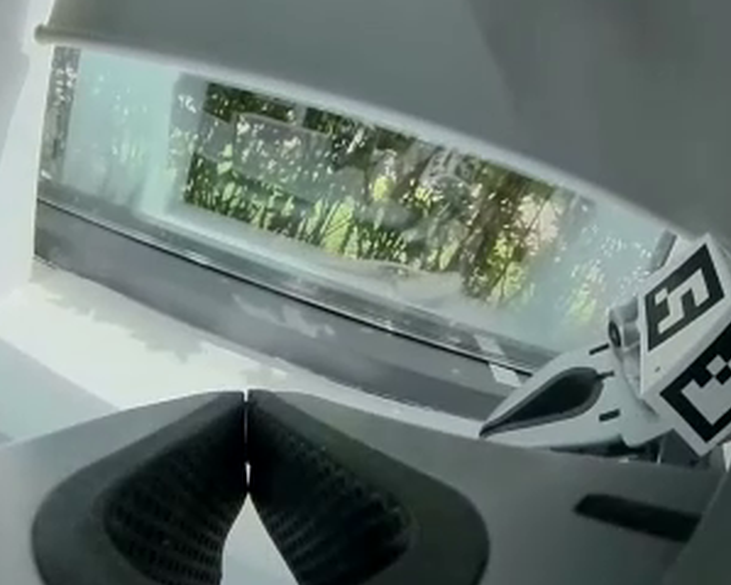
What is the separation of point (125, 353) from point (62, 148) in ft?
1.61

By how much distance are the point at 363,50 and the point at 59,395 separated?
40.1cm

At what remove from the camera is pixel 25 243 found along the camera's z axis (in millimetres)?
322

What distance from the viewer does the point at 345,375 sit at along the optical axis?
467 mm

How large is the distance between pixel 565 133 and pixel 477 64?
0.291ft

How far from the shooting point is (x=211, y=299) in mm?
429

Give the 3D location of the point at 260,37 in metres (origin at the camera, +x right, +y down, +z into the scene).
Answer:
(-0.072, -0.196, 0.234)

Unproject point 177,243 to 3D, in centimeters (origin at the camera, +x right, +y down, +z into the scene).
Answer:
(-28.4, -6.9, 51.0)

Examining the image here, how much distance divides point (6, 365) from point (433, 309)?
0.59m

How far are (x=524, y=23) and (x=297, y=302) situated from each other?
0.40 metres

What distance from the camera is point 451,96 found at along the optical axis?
0.856 ft

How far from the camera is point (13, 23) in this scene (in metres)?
0.18

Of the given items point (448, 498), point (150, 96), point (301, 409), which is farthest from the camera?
point (150, 96)

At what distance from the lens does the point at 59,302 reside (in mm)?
355

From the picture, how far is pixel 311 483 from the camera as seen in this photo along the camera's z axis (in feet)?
0.27

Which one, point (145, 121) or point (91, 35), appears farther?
point (145, 121)

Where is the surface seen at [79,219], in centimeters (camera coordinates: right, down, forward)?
(-43.5, -10.0, 44.7)

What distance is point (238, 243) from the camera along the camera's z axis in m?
0.59

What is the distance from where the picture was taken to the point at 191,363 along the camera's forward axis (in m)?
0.39

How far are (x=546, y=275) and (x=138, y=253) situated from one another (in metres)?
0.70

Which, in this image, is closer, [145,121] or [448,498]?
[448,498]

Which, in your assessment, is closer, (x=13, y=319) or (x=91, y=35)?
(x=91, y=35)

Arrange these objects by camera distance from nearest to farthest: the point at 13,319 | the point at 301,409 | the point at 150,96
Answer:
the point at 301,409 < the point at 13,319 < the point at 150,96
